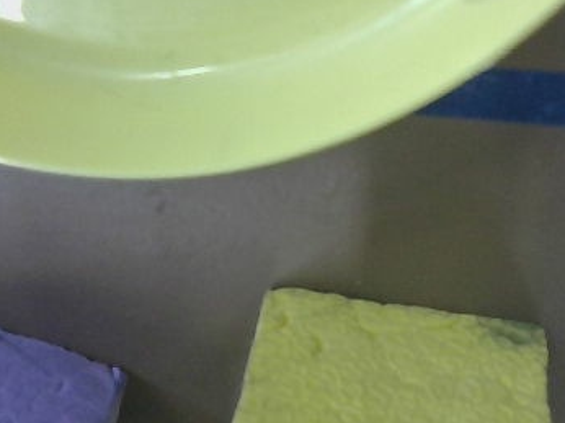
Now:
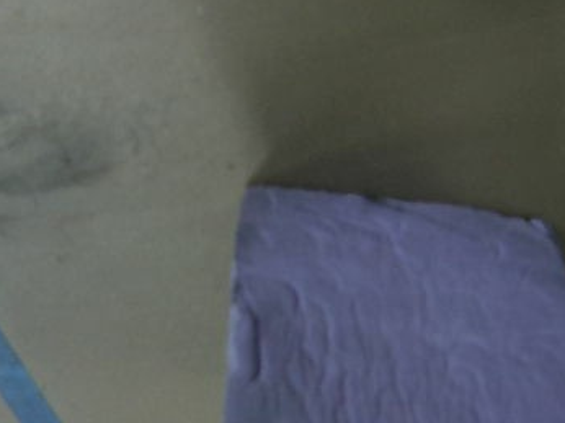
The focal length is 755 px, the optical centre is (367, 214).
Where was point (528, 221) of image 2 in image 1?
[109, 368]
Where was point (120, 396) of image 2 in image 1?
out of view
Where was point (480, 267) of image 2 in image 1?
[35, 397]
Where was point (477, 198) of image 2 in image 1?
[68, 341]
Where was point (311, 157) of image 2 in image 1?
out of view
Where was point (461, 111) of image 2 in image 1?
[45, 272]
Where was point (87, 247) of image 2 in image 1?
out of view
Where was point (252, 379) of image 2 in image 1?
out of view
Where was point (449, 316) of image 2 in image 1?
out of view
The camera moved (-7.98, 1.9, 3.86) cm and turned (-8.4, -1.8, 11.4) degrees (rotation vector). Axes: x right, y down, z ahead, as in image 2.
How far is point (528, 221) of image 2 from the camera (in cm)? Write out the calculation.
Same point in image 1: (109, 368)
Lens distortion: small
Corrected for the turn = (109, 368) rotated by (8.4, 1.8, -11.4) degrees = (164, 299)
Parallax in x = 164 - 528 = -364 px
Pixels from centre = 164 - 367 = -203 px
Depth = (focal length · move right - pixels from centre · move ahead) / parallax = (755 · (-7.98) - (-203) · 3.86) / (-364) = (-6024.9 - (-783.58)) / (-364) = -5241.32 / (-364) = 14.4 cm
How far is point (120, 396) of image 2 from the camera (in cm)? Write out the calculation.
Same point in image 1: out of view, so can't triangulate
Depth ≈ 18.1 cm
